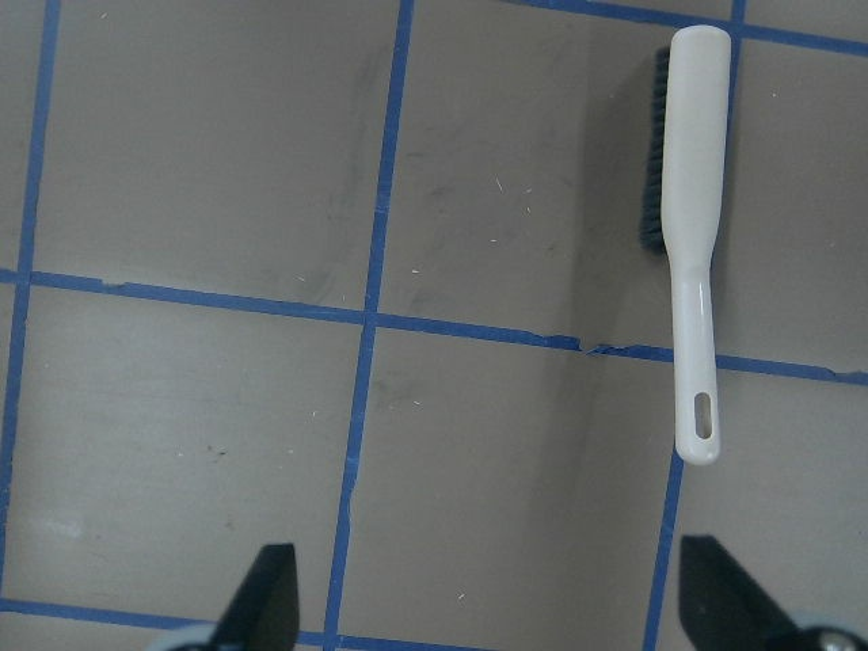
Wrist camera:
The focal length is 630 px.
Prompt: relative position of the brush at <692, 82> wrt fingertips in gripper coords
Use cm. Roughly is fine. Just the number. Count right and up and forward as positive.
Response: (+15, +19, +26)

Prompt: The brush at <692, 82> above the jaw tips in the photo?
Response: yes

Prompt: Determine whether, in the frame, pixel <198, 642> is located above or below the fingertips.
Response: below

